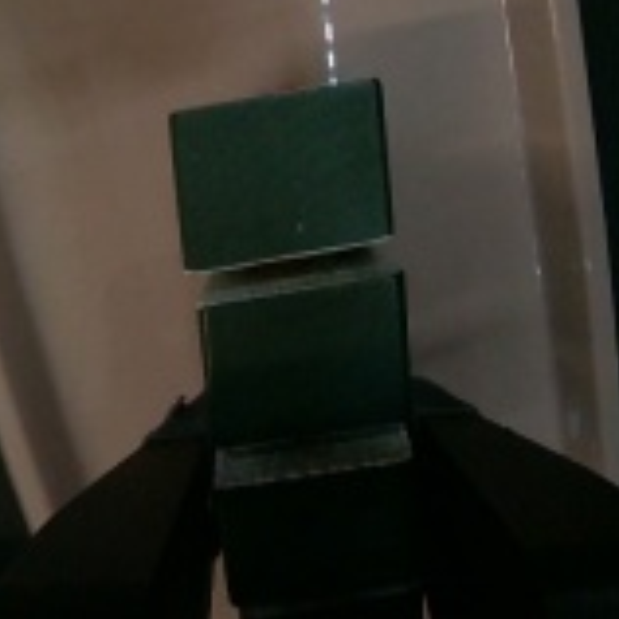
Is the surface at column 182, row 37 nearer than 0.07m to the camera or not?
No
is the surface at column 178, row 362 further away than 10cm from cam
Yes
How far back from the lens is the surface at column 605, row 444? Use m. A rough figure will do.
In this image, the depth of the surface at column 605, row 444 is roughly 0.19m.
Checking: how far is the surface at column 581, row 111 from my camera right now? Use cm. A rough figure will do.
The surface at column 581, row 111 sits 17cm from the camera.
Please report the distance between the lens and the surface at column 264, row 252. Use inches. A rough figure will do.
The camera sees the surface at column 264, row 252 at a depth of 4in.
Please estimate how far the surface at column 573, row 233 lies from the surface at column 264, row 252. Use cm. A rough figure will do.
distance from the surface at column 573, row 233 to the surface at column 264, row 252 is roughly 11cm
